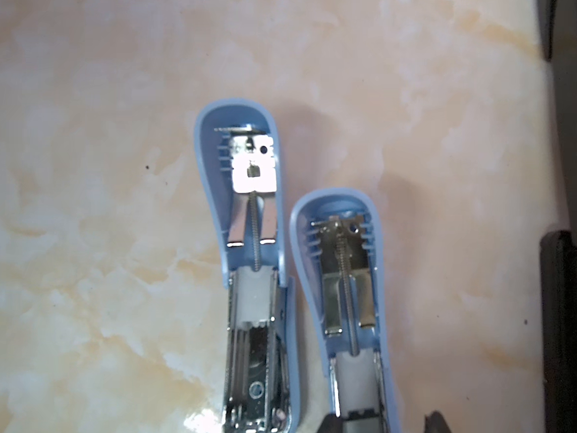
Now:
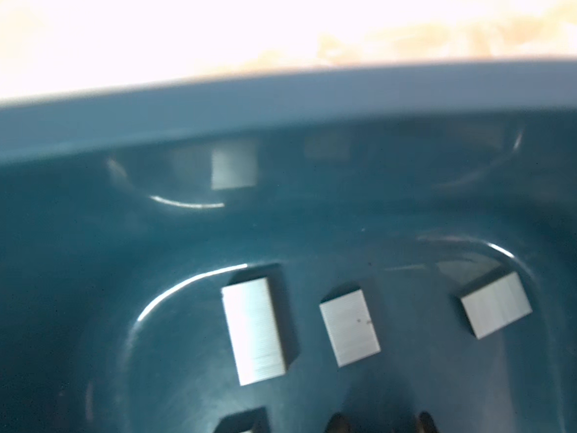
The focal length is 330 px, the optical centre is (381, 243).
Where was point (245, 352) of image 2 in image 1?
out of view
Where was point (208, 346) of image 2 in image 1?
out of view
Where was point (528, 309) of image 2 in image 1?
out of view
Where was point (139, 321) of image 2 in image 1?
out of view
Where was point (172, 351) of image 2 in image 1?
out of view
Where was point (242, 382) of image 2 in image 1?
out of view
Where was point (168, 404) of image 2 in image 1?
out of view
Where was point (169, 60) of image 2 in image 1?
out of view
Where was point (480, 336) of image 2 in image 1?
out of view
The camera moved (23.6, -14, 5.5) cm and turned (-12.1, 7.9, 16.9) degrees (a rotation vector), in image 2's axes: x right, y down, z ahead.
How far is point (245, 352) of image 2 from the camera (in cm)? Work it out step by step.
Same point in image 1: out of view, so can't triangulate
Depth by eye ≈ 8.9 cm
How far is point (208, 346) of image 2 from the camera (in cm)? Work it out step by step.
Same point in image 1: out of view, so can't triangulate
Depth by eye ≈ 9.2 cm
